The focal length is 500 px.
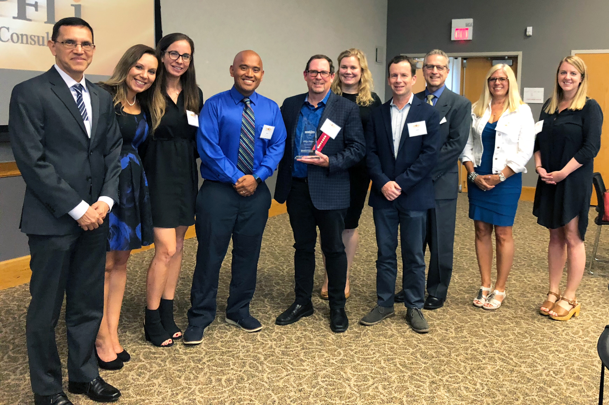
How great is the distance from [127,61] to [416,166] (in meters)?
1.68

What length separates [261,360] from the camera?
267 cm

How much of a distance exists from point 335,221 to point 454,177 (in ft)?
3.11

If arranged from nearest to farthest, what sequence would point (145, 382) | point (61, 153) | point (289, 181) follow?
point (61, 153), point (145, 382), point (289, 181)

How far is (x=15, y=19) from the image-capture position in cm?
359

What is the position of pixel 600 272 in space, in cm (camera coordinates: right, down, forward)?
(254, 60, 427)

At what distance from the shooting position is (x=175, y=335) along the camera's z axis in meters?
2.91

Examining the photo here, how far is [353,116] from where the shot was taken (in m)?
3.02

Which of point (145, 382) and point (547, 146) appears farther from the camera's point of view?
point (547, 146)

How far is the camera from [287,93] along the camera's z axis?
678 cm

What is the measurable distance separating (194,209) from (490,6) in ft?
24.3

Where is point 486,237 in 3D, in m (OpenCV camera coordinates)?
(1.26, 0.24, 3.46)

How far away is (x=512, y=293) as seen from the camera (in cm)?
374

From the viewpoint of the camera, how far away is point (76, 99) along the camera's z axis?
205cm

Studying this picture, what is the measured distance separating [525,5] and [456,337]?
7.00 m

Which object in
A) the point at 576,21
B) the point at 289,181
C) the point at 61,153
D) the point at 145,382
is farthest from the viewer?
the point at 576,21

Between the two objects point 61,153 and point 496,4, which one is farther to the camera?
point 496,4

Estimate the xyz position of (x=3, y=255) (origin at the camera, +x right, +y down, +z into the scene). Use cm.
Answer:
(-228, 40, 378)

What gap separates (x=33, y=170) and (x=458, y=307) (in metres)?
2.74

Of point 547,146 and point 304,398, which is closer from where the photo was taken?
point 304,398

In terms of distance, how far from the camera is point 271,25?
6.28 m

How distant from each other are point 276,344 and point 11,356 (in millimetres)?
1423

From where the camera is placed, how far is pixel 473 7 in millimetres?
8406
